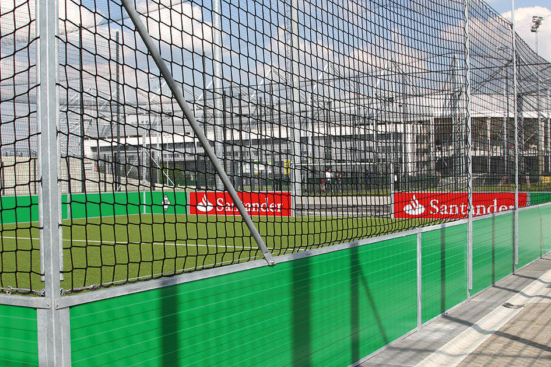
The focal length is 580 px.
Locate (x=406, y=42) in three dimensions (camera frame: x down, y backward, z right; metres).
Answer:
(-1.66, -6.79, 1.55)

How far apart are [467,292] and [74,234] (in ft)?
39.7

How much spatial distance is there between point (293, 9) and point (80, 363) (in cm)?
336

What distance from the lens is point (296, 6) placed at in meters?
4.86

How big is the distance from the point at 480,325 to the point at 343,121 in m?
2.72

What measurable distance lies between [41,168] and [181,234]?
1391 cm

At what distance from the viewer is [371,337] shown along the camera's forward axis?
5133mm

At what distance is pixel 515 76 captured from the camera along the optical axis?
31.2 ft

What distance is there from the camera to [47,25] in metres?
2.55

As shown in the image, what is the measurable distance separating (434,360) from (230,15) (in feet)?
11.0

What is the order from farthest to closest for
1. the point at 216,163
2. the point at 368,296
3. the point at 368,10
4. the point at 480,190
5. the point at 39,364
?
the point at 480,190 > the point at 368,10 > the point at 368,296 > the point at 216,163 > the point at 39,364

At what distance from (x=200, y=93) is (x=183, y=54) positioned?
1702mm

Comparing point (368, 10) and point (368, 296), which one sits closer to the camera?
point (368, 296)

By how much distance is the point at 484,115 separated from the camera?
8.97 meters

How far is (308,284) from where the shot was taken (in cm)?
429

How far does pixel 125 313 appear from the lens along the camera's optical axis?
9.34ft

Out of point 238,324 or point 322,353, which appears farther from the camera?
point 322,353

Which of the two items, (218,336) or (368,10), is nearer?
(218,336)

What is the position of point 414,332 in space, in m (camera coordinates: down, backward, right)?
(1.55, -5.92, 1.45)

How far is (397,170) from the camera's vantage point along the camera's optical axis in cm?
681

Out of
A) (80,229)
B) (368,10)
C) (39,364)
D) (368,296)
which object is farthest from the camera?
(80,229)

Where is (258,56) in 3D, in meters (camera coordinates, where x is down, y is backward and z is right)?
(-0.95, -4.32, -0.13)

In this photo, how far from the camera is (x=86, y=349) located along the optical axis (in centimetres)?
265
